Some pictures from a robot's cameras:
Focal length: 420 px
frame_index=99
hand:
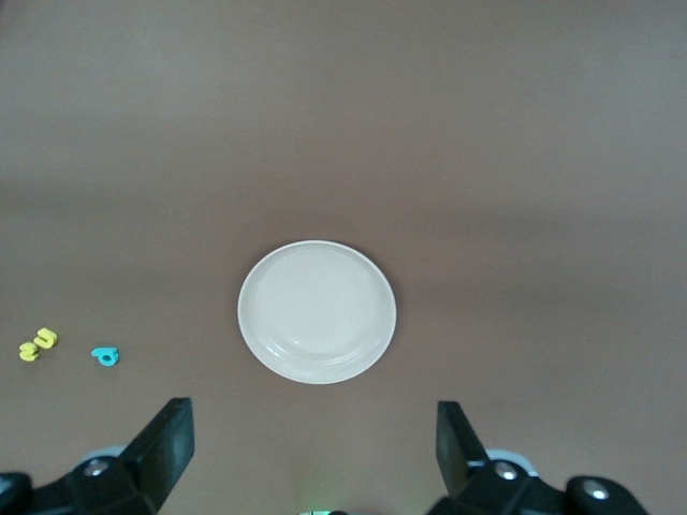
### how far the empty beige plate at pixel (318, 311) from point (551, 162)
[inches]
13.2in

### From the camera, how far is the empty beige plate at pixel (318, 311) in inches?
21.3in

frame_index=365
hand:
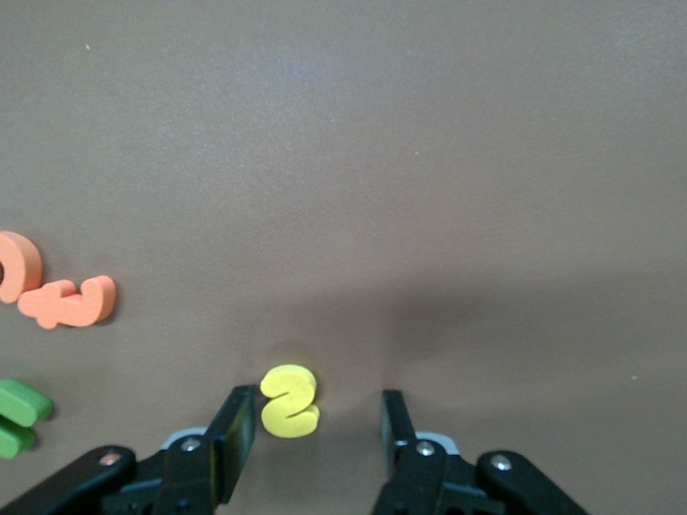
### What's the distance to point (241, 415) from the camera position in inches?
5.7in

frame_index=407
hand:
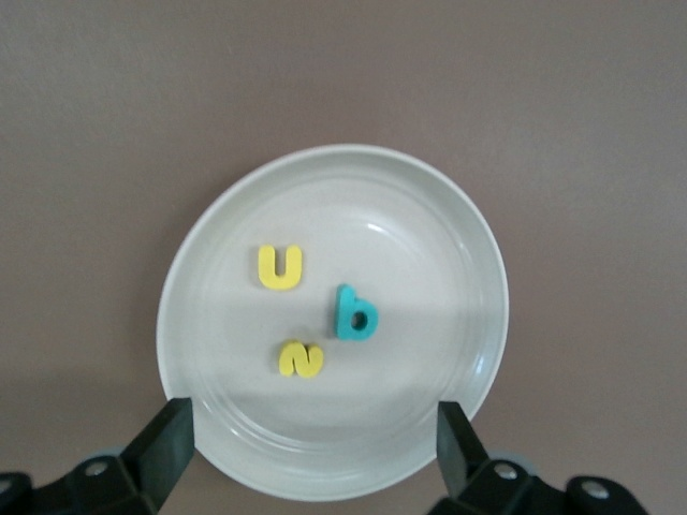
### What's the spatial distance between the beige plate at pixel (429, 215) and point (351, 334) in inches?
3.3in

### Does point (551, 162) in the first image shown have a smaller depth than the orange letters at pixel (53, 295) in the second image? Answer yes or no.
No

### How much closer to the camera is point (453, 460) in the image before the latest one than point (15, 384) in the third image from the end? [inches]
19.1in

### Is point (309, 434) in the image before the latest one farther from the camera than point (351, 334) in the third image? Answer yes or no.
No

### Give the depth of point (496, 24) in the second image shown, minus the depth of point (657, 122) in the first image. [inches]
-12.6in

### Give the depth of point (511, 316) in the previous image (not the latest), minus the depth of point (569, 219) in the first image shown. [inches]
-13.7in

